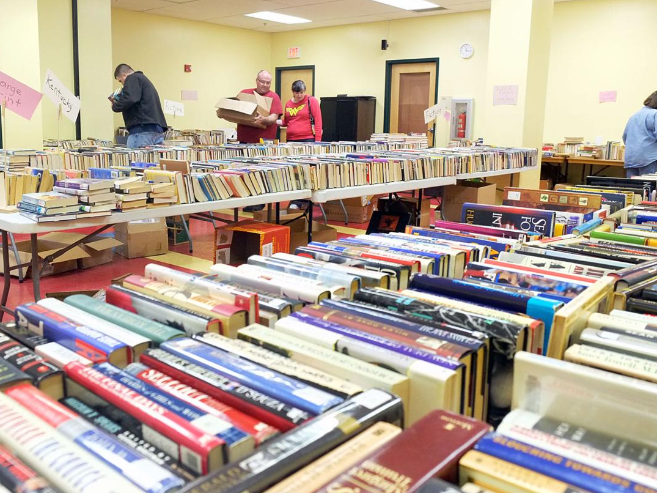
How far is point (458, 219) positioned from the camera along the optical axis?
527 cm

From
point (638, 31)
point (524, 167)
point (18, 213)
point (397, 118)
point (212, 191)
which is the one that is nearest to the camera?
point (18, 213)

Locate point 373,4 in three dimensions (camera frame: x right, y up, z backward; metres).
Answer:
(0.71, 3.78, -9.42)

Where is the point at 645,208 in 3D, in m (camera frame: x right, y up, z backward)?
(1.39, 0.16, -2.64)

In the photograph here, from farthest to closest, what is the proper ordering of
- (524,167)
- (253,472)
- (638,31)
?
1. (638,31)
2. (524,167)
3. (253,472)

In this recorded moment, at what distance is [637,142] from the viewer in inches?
258

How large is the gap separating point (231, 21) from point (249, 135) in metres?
4.87

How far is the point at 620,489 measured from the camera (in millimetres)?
660

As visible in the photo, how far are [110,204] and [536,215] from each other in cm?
212

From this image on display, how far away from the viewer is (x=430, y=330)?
1.04m

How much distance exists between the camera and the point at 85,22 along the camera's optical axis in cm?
752

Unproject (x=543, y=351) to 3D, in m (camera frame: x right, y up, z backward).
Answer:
(0.37, -0.18, -1.04)

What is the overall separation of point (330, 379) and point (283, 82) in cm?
1249

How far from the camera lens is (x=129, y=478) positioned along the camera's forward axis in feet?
2.19

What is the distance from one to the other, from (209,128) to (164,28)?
199 cm

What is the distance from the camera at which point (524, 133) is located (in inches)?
253

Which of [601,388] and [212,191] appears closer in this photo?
[601,388]

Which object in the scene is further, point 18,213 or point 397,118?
point 397,118

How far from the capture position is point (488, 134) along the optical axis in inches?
261

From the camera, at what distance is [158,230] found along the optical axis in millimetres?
5258

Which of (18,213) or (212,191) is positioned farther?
(212,191)

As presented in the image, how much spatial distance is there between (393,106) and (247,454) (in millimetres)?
11081

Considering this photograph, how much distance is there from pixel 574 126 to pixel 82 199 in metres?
8.27
